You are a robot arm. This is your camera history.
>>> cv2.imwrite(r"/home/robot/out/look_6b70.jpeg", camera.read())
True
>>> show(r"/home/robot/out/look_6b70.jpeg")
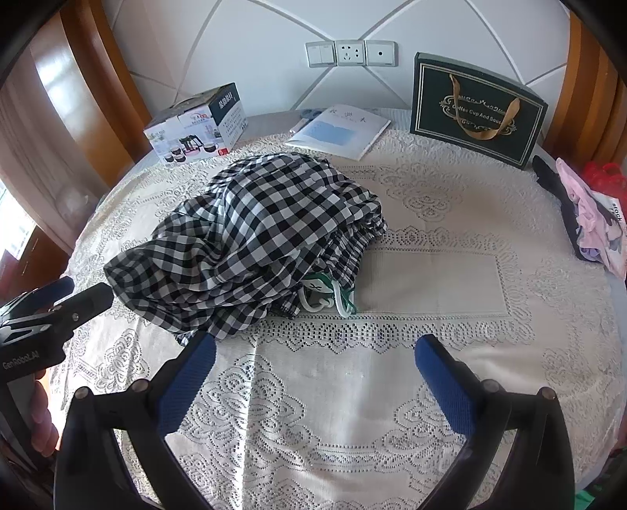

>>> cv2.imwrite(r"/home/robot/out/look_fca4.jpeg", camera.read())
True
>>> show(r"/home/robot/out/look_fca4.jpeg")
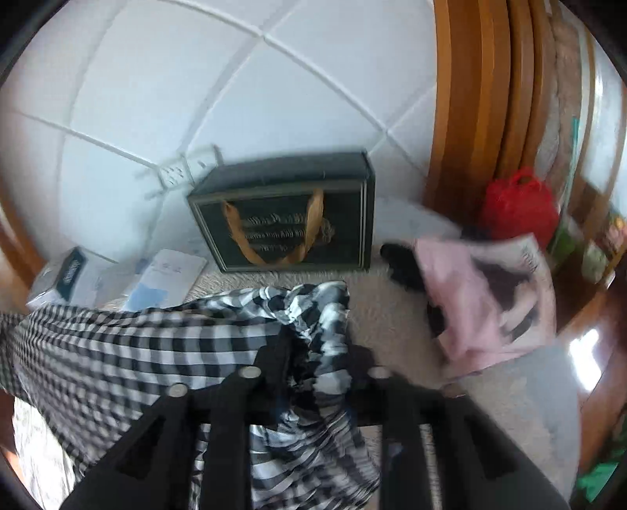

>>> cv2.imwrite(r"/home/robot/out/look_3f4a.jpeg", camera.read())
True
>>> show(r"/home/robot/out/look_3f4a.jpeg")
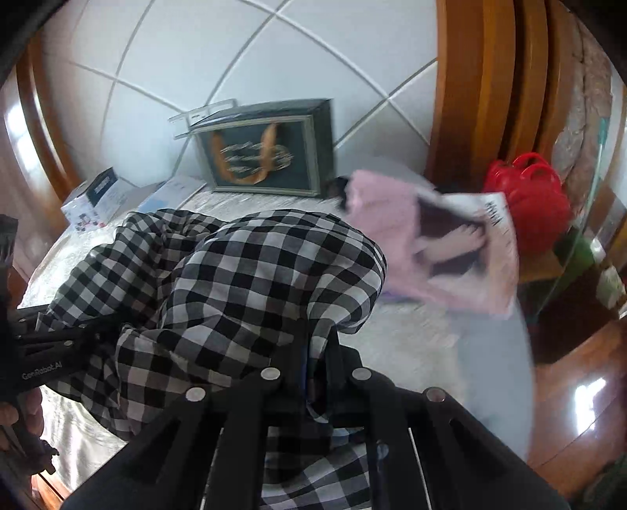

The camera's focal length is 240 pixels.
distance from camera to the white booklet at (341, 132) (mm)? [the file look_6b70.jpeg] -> 430
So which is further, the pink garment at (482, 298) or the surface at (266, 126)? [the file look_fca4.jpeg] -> surface at (266, 126)
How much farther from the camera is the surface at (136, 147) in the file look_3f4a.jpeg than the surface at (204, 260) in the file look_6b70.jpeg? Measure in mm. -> 447
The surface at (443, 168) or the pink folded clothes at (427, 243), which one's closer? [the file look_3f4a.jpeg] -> pink folded clothes at (427, 243)
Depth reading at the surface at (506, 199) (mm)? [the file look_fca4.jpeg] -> 507
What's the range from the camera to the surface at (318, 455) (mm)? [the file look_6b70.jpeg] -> 186
